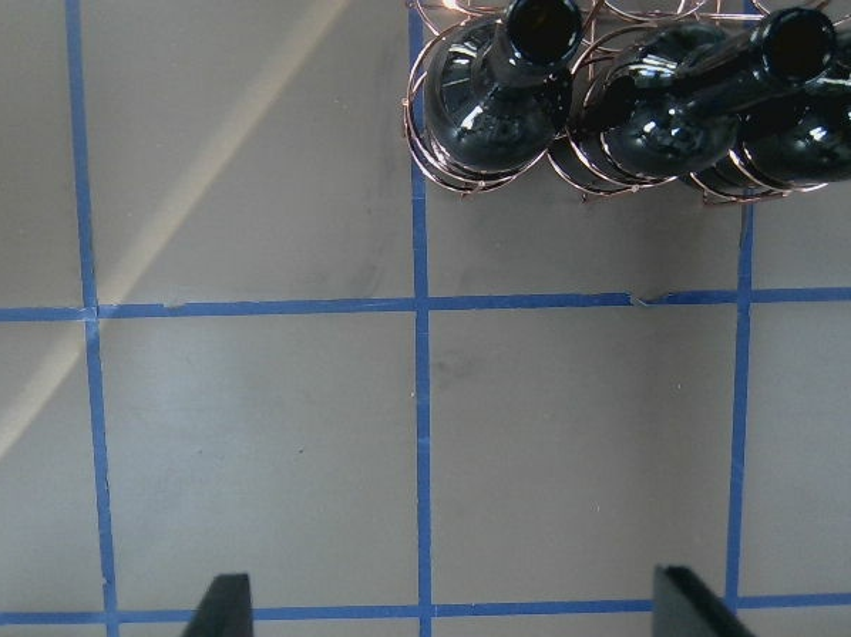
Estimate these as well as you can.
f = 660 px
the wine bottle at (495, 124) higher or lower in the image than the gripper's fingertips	Higher
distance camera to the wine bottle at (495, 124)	30.3 cm
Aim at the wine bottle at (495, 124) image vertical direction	Up
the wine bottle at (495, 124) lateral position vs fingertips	Right: 3.2 cm
